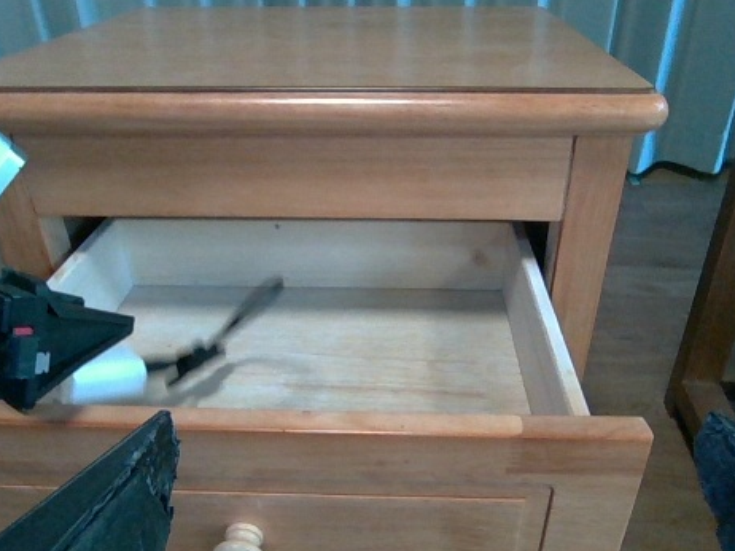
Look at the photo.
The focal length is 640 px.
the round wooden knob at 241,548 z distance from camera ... 291mm
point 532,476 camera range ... 279mm
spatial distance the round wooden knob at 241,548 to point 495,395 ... 215mm
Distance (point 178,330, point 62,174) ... 151mm
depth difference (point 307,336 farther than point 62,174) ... 70mm
